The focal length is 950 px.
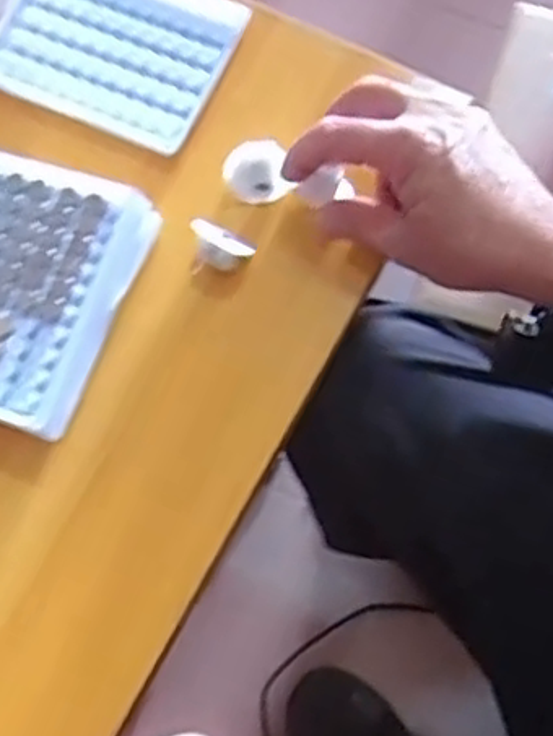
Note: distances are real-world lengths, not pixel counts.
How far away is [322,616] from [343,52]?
54.3 centimetres

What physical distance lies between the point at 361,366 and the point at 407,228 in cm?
7.8

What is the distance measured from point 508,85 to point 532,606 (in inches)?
16.39

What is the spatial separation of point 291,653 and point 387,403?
47.3 cm

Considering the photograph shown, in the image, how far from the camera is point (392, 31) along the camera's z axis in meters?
1.149

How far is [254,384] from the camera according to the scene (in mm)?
499

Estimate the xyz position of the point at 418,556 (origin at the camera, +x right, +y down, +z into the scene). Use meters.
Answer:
(0.081, 0.107, 0.527)

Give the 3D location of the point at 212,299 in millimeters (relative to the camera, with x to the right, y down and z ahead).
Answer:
(-32, -35, 514)

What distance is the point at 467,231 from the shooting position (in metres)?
0.440

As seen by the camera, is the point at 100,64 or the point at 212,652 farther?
the point at 212,652

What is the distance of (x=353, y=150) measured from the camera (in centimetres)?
46.3

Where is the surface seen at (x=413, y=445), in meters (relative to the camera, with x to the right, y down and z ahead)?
(0.073, 0.042, 0.498)

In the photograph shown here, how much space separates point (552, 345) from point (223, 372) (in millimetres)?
169

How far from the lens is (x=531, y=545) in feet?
1.633

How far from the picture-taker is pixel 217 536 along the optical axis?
48.5 centimetres

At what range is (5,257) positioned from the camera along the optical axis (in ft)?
1.655

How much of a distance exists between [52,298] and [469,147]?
0.216 m

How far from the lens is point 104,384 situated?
1.685 feet

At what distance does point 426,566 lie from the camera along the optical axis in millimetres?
527
